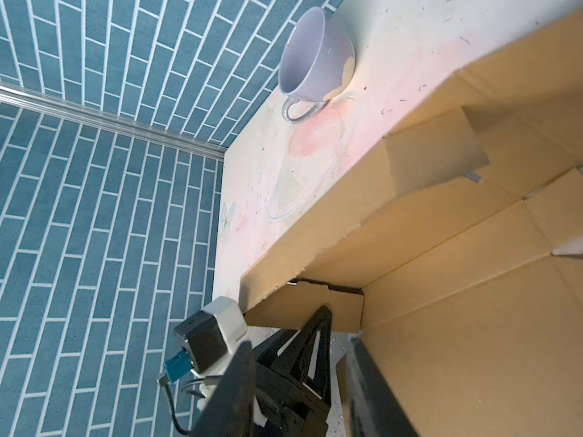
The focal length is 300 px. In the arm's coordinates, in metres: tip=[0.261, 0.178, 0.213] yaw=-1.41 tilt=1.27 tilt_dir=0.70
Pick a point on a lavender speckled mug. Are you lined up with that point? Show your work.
Lavender speckled mug: at (316, 62)
Where the gripper would land if lowered straight down: (566, 351)
Error right in the picture ≈ -0.125 m
Error up in the picture ≈ 0.309 m
Picture right, in the arm's axes = (cos(yaw), sin(yaw)) = (cos(-1.41), sin(-1.41)) = (0.160, -0.987)
Picture up, in the arm's axes = (-sin(yaw), cos(yaw)) = (0.987, 0.160)
Move = error right × picture right + error up × picture up = -0.125 × (0.160, -0.987) + 0.309 × (0.987, 0.160) = (0.285, 0.173) m
Goal = tip + move = (0.261, 0.178) + (0.285, 0.173) = (0.546, 0.351) m
Length of the move = √(0.285² + 0.173²) = 0.333 m
Lined up (within 0.02 m)? 0.333 ≥ 0.02, so no
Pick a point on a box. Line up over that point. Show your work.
Box: at (516, 341)
Where the gripper would land if lowered straight down: (566, 351)
Error right in the picture ≈ -0.027 m
Error up in the picture ≈ 0.006 m
Picture right, in the arm's axes = (cos(yaw), sin(yaw)) = (cos(-1.41), sin(-1.41)) = (0.160, -0.987)
Picture up, in the arm's axes = (-sin(yaw), cos(yaw)) = (0.987, 0.160)
Move = error right × picture right + error up × picture up = -0.027 × (0.160, -0.987) + 0.006 × (0.987, 0.160) = (0.002, 0.028) m
Goal = tip + move = (0.261, 0.178) + (0.002, 0.028) = (0.263, 0.206) m
Length of the move = √(0.002² + 0.028²) = 0.028 m
Lined up already (within 0.02 m)? 0.028 ≥ 0.02, so no
